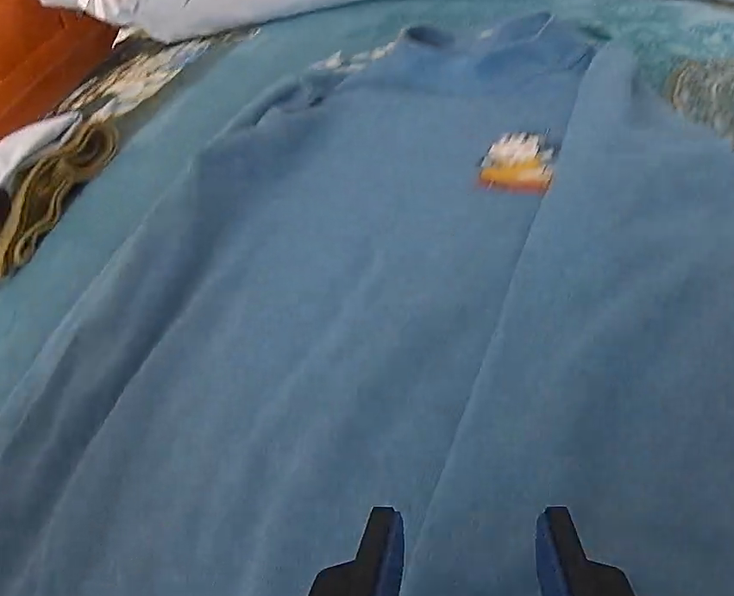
camera depth of the surface at <472, 567> - 0.128 m.
the surface at <358, 247>/the surface at <72, 101> closer to camera - The surface at <358, 247>.
the surface at <518, 316> camera range - 0.175 m.
the surface at <255, 28> distance from lens - 0.610 m.
sensor-to-surface at <592, 31> distance - 0.335 m.
